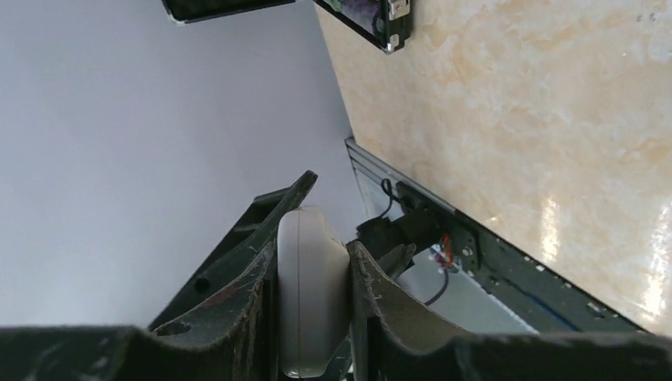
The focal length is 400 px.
closer one? the surface at (x=488, y=154) / the remote control at (x=310, y=297)
Tell me briefly.
=> Looks like the remote control at (x=310, y=297).
Compare the surface at (x=106, y=18) with the surface at (x=141, y=332): which one is closer to the camera? Tell me briefly.
=> Closer: the surface at (x=141, y=332)
camera to the surface at (x=250, y=124) longer than camera to the surface at (x=441, y=22)? Write 1 for yes and 0 for no.
=> 1
Find the real distance, not the image one, between the remote control at (x=310, y=297) and the surface at (x=106, y=18). Tell me briefly.
=> Somewhere around 0.668 meters.
Estimate depth: the surface at (x=17, y=20). Tell me briefly.
=> 0.555 meters from the camera.
What depth does the camera see the surface at (x=640, y=329) at? Tell me briefly.
=> 0.352 meters.
